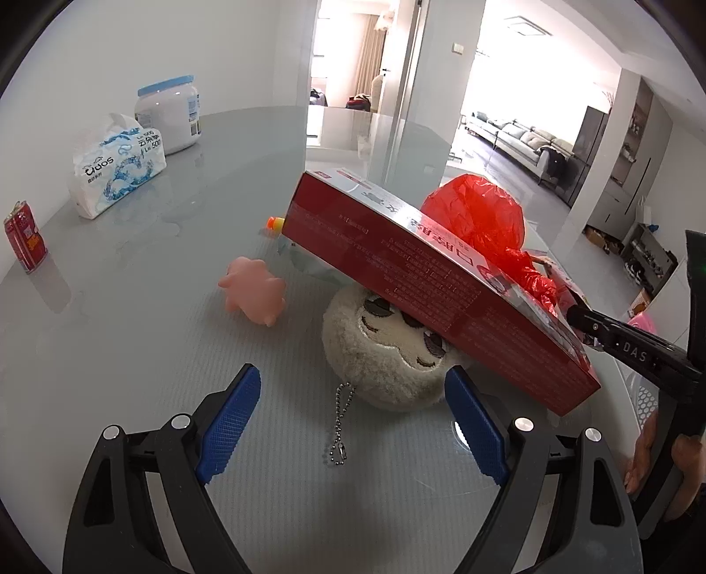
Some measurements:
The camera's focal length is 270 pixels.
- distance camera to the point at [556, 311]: 178 mm.
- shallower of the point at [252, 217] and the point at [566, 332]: The point at [566, 332].
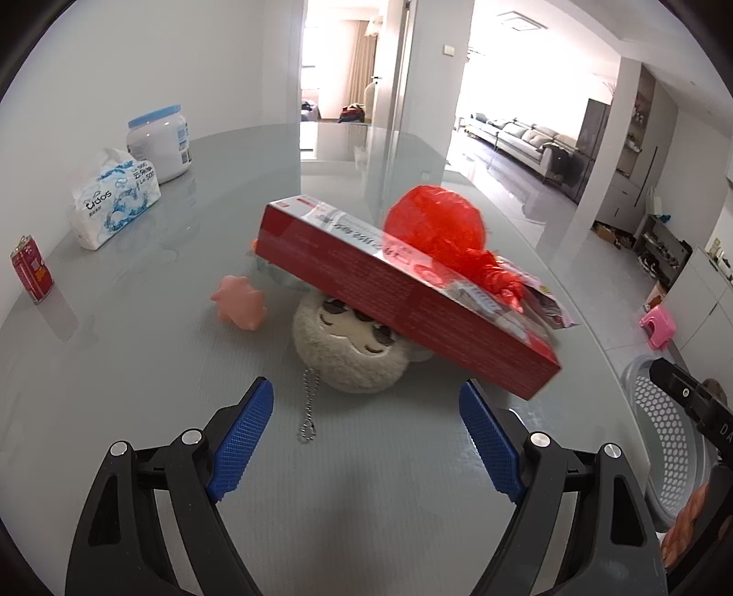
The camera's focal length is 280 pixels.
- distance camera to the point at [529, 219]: 2323 mm.
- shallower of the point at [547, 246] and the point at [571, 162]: The point at [547, 246].
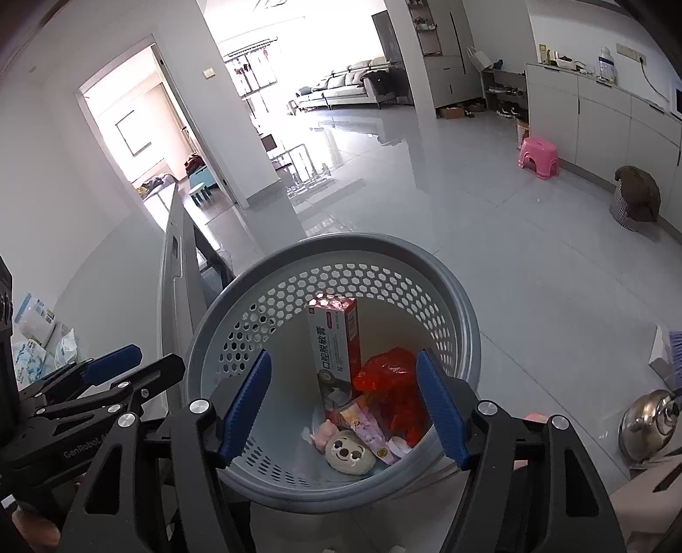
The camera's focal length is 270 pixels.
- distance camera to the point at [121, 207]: 1687 mm.
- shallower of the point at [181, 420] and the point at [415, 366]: The point at [181, 420].
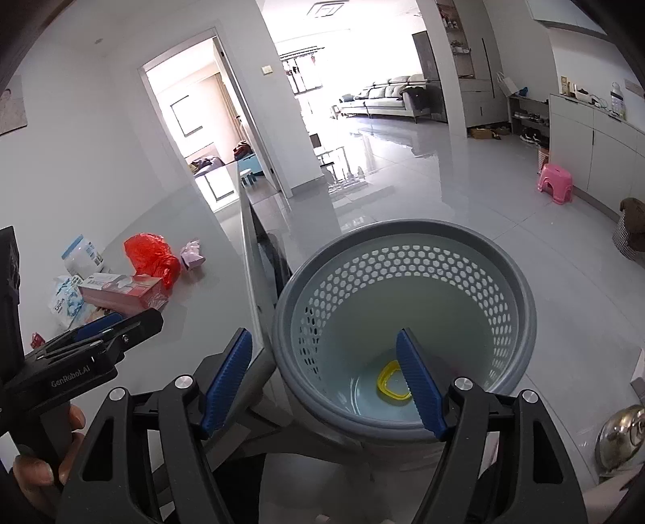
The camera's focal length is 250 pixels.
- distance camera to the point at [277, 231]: 1998 mm.
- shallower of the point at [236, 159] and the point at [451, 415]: The point at [451, 415].
